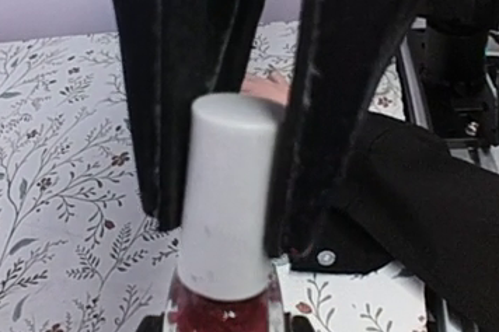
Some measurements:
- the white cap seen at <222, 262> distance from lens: 7.0 cm
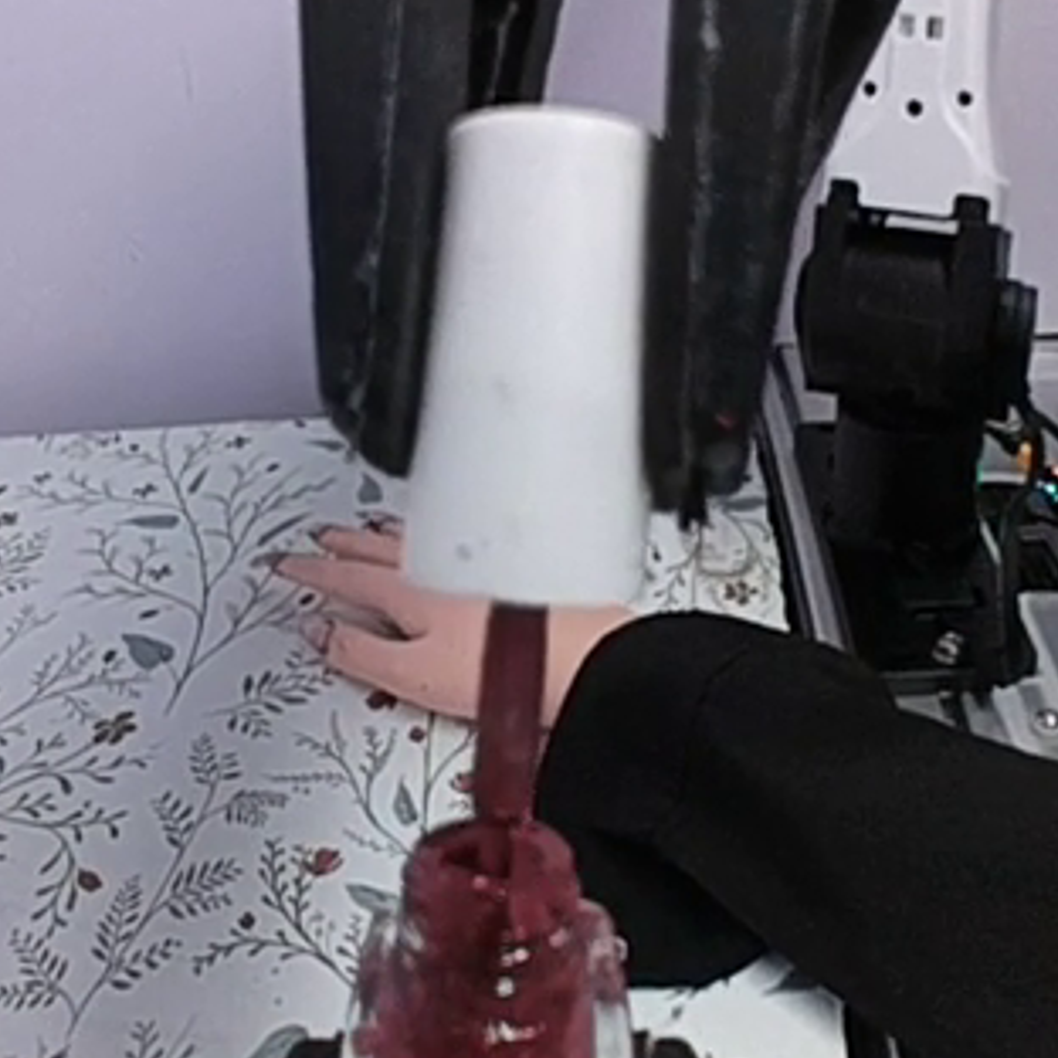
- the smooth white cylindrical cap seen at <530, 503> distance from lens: 6.9 cm
